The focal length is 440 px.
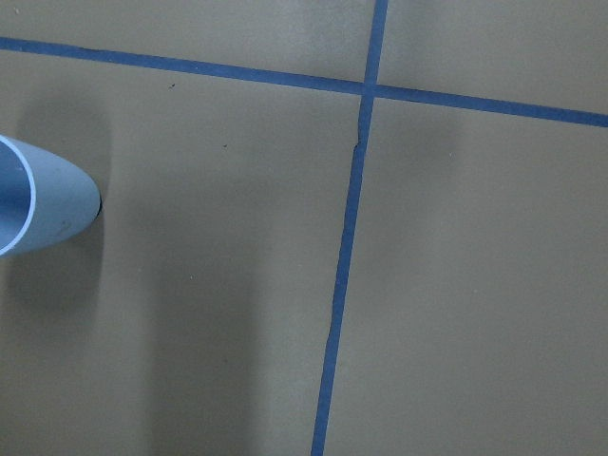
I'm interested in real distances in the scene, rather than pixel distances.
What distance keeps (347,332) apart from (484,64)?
0.245m

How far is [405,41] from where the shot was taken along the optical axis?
0.354 meters

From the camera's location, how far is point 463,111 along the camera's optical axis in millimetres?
355

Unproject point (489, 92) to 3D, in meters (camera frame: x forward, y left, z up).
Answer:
(0.354, -0.149, 0.108)

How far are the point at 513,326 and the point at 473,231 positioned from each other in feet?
0.278

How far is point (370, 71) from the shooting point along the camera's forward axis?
1.164 ft

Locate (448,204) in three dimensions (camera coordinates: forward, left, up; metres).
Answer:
(0.357, -0.117, 0.018)

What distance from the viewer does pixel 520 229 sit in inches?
14.05

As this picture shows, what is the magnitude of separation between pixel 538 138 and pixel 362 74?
0.495 ft

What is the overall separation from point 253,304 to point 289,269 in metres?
0.042

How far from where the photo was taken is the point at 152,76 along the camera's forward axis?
1.176 ft

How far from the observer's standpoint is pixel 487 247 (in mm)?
358

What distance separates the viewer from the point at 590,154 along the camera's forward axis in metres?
0.354

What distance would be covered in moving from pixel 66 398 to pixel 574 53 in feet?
1.656

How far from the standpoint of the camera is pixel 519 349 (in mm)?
360

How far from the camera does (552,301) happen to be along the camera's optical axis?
358 mm

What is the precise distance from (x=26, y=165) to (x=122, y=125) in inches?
4.49

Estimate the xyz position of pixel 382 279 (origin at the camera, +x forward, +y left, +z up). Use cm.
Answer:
(36.0, -6.3, -4.4)
